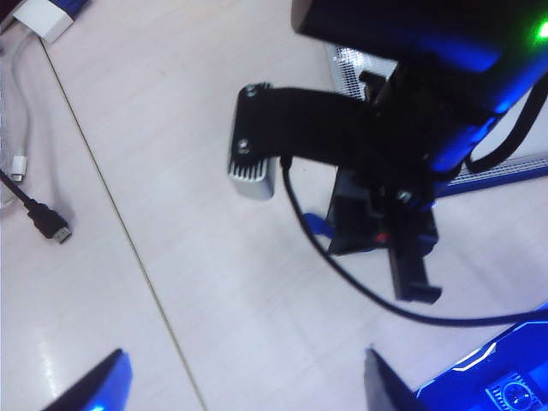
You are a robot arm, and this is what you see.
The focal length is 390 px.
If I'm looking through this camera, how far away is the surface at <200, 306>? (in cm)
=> 30.4 centimeters
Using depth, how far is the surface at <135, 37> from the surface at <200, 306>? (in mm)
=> 294 millimeters
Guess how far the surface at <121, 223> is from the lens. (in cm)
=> 34.1 centimeters
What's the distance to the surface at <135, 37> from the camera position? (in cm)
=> 41.3 centimeters
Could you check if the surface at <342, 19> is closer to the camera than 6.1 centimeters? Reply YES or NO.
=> NO
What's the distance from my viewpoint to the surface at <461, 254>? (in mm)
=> 287 millimeters
